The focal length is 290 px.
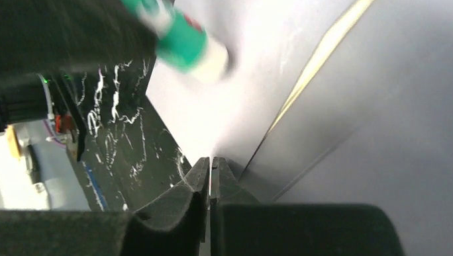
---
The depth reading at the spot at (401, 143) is 8.7 cm.
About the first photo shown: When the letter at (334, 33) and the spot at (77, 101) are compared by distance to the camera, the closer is the letter at (334, 33).
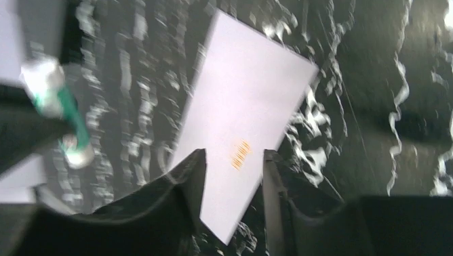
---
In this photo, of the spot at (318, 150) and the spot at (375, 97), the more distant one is the spot at (318, 150).
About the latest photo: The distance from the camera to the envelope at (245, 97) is 27.2 cm.
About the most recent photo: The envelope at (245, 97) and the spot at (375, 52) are 11.8 cm apart.
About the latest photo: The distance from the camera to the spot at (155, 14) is 33.0 cm.
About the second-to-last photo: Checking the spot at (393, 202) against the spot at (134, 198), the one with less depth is the spot at (393, 202).
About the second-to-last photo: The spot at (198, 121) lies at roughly 16.0 cm from the camera.
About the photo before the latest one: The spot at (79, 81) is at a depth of 31.3 cm.
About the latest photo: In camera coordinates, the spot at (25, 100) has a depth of 19.2 cm.
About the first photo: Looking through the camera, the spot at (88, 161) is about 35.3 cm away.
